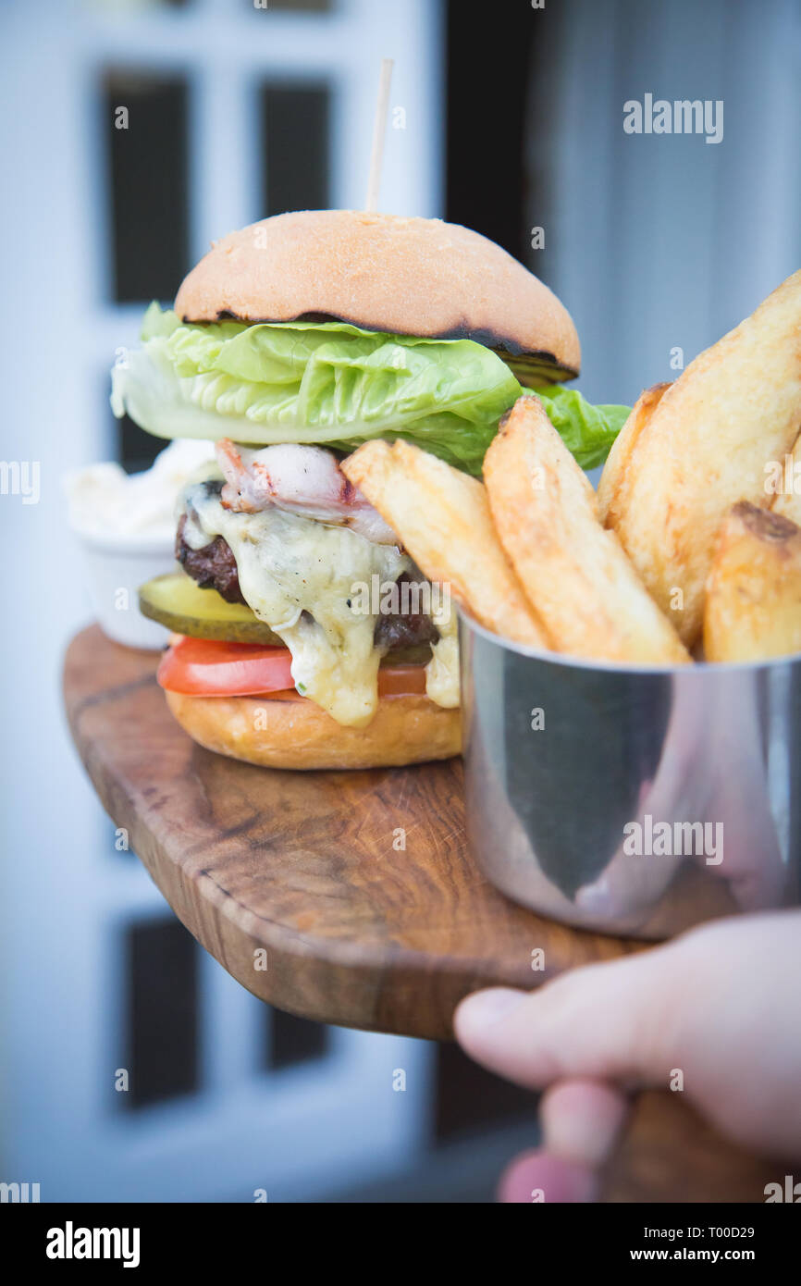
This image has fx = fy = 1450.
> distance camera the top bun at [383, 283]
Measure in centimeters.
37.3 centimeters
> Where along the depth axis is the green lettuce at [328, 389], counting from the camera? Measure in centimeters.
37.8 centimeters
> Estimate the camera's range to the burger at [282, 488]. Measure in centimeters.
38.3 centimeters
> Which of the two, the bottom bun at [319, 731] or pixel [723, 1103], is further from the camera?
The bottom bun at [319, 731]
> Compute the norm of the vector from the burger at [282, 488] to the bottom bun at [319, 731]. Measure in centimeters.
6.6 centimeters
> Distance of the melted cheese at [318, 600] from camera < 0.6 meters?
Yes
